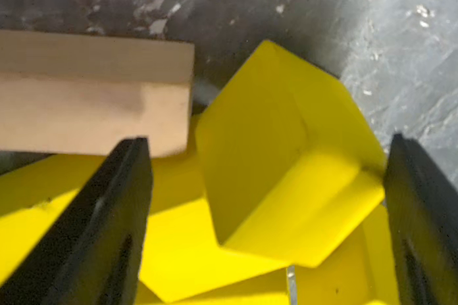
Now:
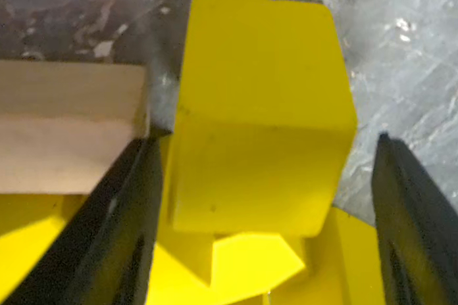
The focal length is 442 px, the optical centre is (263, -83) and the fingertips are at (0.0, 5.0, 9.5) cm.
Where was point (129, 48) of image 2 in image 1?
[180, 27]
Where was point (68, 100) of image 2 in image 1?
[129, 68]
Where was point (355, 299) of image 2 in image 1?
[377, 274]
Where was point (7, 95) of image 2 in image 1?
[77, 63]
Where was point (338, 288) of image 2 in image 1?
[361, 264]
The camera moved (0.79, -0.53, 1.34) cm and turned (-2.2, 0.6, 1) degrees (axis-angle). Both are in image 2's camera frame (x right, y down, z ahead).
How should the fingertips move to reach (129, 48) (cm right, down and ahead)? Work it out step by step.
Match in image 1: (180, 27)
Lens distortion: small
Without the rotation = (180, 27) rotated by (2.2, -0.6, -1) degrees = (178, 11)
Shift in x = 178 - 129 = 49 px
Pixels from centre = 178 - 263 = -85 px
Depth = (focal length · move right - pixels from centre · move ahead) / shift = (442 · 0.79 - (-85) · 1.34) / 49 = (349.18 - (-113.9)) / 49 = 463.08 / 49 = 9.5 cm
Right of the camera ≈ -2.9 cm
Down from the camera ≈ 2.6 cm
From the fingertips = (right, down, depth) - fingertips = (-2.9, 2.6, 9.5) - (0.0, 5.0, 9.5) = (-2.9, -2.4, 0.0) cm
Would closing now pinch that exact spot? no
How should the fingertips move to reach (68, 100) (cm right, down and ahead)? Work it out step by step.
Match in image 1: (129, 68)
Lens distortion: small
Without the rotation = (129, 68) rotated by (2.2, -0.6, -1) degrees = (128, 52)
Shift in x = 128 - 68 = 60 px
Pixels from centre = 128 - 263 = -135 px
Depth = (focal length · move right - pixels from centre · move ahead) / shift = (442 · 0.79 - (-135) · 1.34) / 60 = (349.18 - (-180.9)) / 60 = 530.08 / 60 = 8.8 cm
Right of the camera ≈ -3.9 cm
Down from the camera ≈ 3.4 cm
From the fingertips = (right, down, depth) - fingertips = (-3.9, 3.4, 8.8) - (0.0, 5.0, 9.5) = (-3.9, -1.6, -0.7) cm
Would closing now pinch that exact spot? maybe
